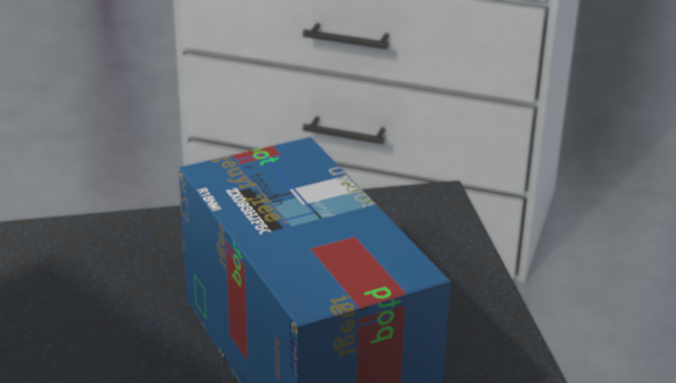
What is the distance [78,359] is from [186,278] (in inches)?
2.54

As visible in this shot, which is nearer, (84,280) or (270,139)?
(84,280)

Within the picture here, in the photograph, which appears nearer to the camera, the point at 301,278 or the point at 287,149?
the point at 301,278

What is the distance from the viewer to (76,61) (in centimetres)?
232.7

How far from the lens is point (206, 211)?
0.53 meters

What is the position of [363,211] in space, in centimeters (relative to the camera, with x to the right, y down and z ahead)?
(1.1, 0.8, 52.3)

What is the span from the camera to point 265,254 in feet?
1.62

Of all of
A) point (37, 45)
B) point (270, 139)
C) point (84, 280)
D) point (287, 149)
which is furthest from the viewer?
point (37, 45)

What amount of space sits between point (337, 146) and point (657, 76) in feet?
2.86

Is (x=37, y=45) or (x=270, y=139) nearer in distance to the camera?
(x=270, y=139)

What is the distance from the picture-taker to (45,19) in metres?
2.49

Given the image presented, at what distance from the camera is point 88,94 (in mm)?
2213

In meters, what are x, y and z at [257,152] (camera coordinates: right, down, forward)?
(-0.037, -0.018, 0.564)

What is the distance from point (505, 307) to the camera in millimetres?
594

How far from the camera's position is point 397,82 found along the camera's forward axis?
5.382 feet

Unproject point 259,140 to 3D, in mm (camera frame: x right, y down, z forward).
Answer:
(-113, -73, 1745)

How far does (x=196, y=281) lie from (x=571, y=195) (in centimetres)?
144.5

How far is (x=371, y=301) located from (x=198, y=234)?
4.40 inches

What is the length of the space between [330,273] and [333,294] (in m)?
0.01

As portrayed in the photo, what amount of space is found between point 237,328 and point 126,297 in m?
0.09

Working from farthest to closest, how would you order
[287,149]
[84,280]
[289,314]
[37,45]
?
[37,45] > [84,280] > [287,149] > [289,314]

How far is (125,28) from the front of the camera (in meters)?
2.46

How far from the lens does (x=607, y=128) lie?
213.3 centimetres
